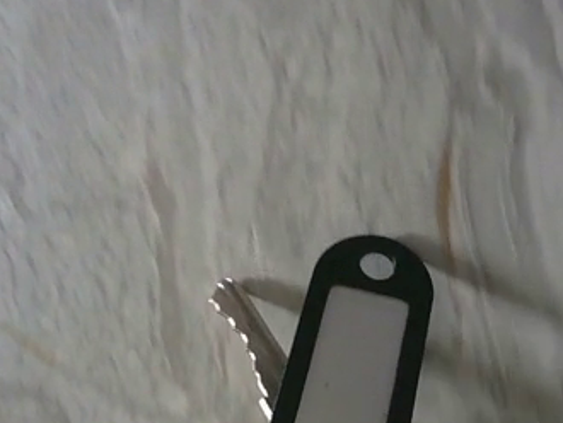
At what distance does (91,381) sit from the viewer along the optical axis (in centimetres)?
14.2

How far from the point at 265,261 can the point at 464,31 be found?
0.056 metres

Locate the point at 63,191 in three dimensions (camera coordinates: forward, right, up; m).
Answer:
(0.143, -0.046, 0.004)

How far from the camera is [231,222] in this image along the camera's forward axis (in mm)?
133

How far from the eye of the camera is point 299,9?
0.128 m

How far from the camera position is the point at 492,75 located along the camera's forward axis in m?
0.118

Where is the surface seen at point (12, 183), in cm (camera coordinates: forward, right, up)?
(14.7, -5.7, 0.6)

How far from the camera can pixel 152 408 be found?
0.453 feet

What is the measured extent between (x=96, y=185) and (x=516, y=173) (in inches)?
3.29

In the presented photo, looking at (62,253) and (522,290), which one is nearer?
(522,290)

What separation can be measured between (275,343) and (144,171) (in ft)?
0.144

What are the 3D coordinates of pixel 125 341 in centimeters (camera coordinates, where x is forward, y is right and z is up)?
(14.0, -3.2, -2.7)

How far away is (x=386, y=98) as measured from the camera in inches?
4.86

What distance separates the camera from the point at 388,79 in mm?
123

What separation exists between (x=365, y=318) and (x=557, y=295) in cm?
3.5

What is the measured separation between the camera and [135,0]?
0.453ft

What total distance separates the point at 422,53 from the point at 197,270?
6.0cm

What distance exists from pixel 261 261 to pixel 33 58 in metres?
0.065

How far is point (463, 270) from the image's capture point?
120 mm

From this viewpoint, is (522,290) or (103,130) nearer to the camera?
(522,290)
